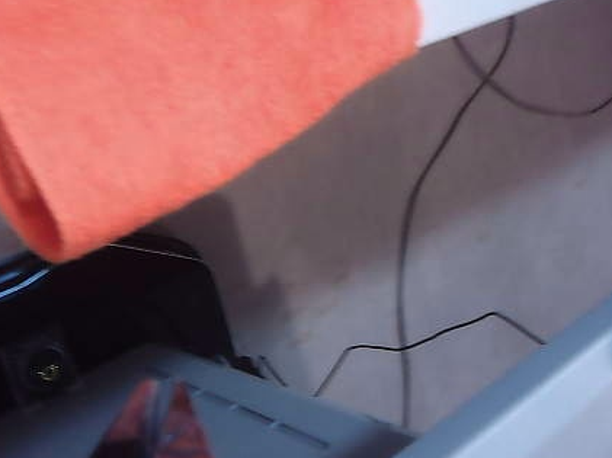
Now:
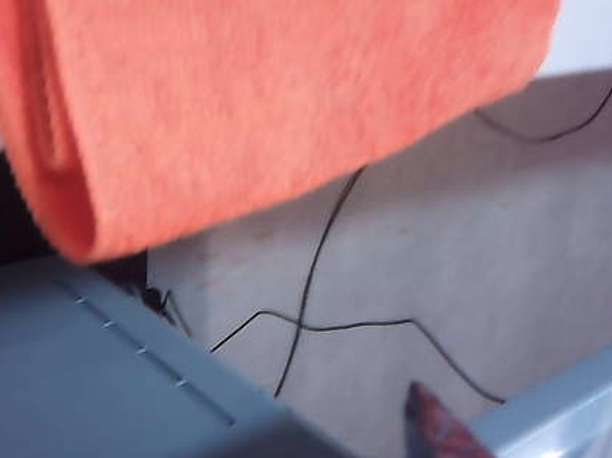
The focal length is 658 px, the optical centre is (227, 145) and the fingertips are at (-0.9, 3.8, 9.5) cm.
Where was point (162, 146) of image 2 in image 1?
[100, 163]
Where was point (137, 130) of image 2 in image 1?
[77, 155]
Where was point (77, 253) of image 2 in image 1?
[54, 255]
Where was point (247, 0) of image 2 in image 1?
[141, 46]
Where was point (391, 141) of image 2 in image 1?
[299, 118]
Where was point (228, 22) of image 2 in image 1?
[130, 65]
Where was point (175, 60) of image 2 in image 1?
[95, 101]
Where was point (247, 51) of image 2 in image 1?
[152, 81]
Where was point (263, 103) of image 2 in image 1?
[177, 115]
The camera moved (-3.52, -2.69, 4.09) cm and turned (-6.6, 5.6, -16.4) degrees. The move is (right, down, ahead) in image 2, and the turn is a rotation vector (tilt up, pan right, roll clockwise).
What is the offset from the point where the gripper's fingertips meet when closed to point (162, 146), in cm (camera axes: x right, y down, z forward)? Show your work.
Match in image 1: (100, 163)
Lens distortion: small
Without the rotation = (100, 163) rotated by (6.6, -5.6, 16.4) degrees = (43, 40)
Disparity in x = 43 - 162 = -119 px
Pixels from centre = 43 - 227 = -184 px
Depth = (focal length * move right - pixels from centre * move ahead) / disparity = (658 * (-3.52) - (-184) * 4.09) / (-119) = (-2316.16 - (-752.56)) / (-119) = -1563.6 / (-119) = 13.1 cm
Right of the camera = (x - centre x) * depth / focal length = (162 - 227) * 13.1 / 658 = -1.3 cm
Down from the camera = (y - centre y) * depth / focal length = (146 - 145) * 13.1 / 658 = 0.0 cm
From the fingertips = (right, down, depth) - fingertips = (-1.3, 0.0, 13.1) - (-0.9, 3.8, 9.5) = (-0.4, -3.8, 3.6) cm
Between the fingers? no
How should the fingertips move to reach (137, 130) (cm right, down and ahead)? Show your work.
Match in image 1: (77, 155)
Lens distortion: small
Without the rotation = (77, 155) rotated by (6.6, -5.6, 16.4) degrees = (21, 25)
Disparity in x = 21 - 137 = -116 px
Pixels from centre = 21 - 227 = -206 px
Depth = (focal length * move right - pixels from centre * move ahead) / disparity = (658 * (-3.52) - (-206) * 4.09) / (-116) = (-2316.16 - (-842.54)) / (-116) = -1473.62 / (-116) = 12.7 cm
Right of the camera = (x - centre x) * depth / focal length = (137 - 227) * 12.7 / 658 = -1.7 cm
Down from the camera = (y - centre y) * depth / focal length = (130 - 145) * 12.7 / 658 = -0.3 cm
From the fingertips = (right, down, depth) - fingertips = (-1.7, -0.3, 12.7) - (-0.9, 3.8, 9.5) = (-0.8, -4.1, 3.2) cm
Between the fingers? no
